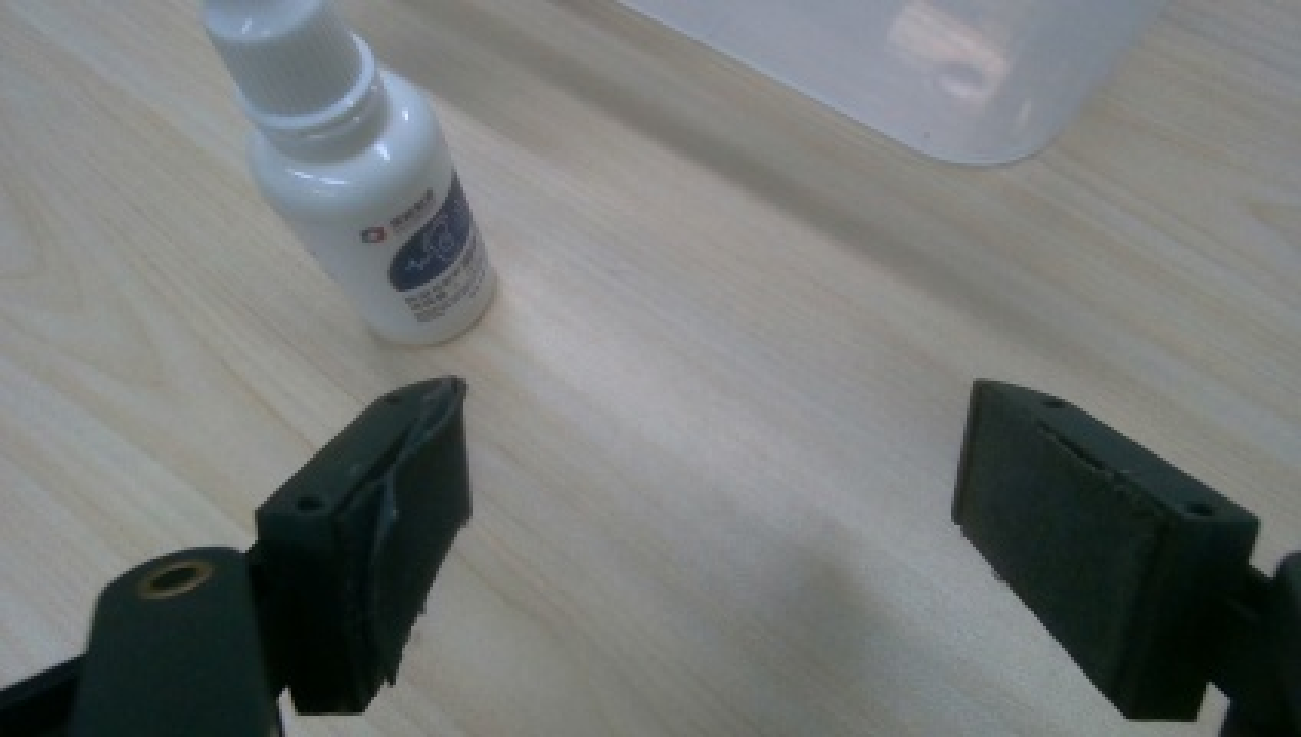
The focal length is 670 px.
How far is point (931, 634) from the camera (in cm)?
12.4
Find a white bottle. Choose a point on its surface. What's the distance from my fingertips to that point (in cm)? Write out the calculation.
Where the fingertips would meet: pixel (702, 407), depth ~ 11.2 cm
White bottle: pixel (351, 161), depth ~ 9.9 cm
Forward = object depth - fingertip depth = 9.9 - 11.2 = -1.3 cm
Right of the fingertips ~ -5.3 cm
Down from the fingertips ~ -3.7 cm
Distance = sqrt(forward**2 + right**2 + down**2) = sqrt((-1.3)**2 + (-5.3)**2 + (-3.7)**2) = 6.6 cm
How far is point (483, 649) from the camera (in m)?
0.124
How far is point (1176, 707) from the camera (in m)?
0.066
